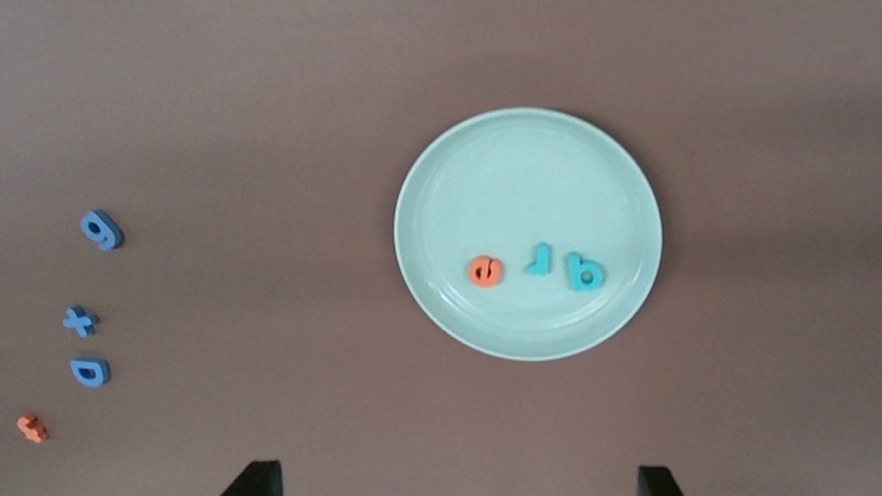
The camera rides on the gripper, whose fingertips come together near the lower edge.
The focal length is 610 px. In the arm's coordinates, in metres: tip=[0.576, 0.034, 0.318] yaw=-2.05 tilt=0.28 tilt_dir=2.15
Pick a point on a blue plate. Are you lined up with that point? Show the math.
Blue plate: pixel (528, 192)
Spot straight below the gripper: (545, 191)
Gap right in the image: about -0.013 m
Gap up in the image: about -0.001 m
Image right, in the arm's axes = (cos(yaw), sin(yaw)) = (cos(-2.05), sin(-2.05)) = (-0.461, -0.887)
Image up, in the arm's axes = (-sin(yaw), cos(yaw)) = (0.887, -0.461)
Move = gap right * image right + gap up * image up = -0.013 * (-0.461, -0.887) + (-0.001) * (0.887, -0.461) = (0.005, 0.012) m
New position = tip + move = (0.576, 0.034) + (0.005, 0.012) = (0.581, 0.046) m
Distance to move = sqrt(0.005^2 + 0.012^2) = 0.013 m
Lined up (within 0.02 m)? 0.013 < 0.02, so yes
